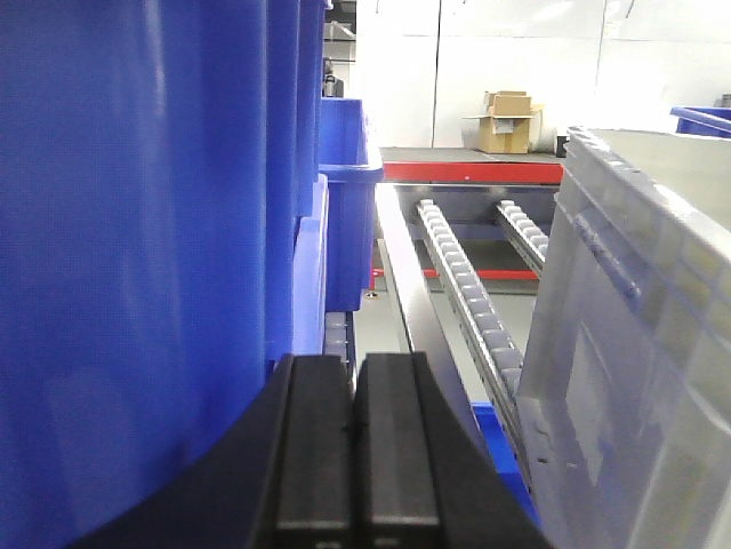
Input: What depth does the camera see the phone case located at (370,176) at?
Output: Phone case not found
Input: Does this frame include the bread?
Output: Nope
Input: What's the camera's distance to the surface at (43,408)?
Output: Approximately 112 millimeters
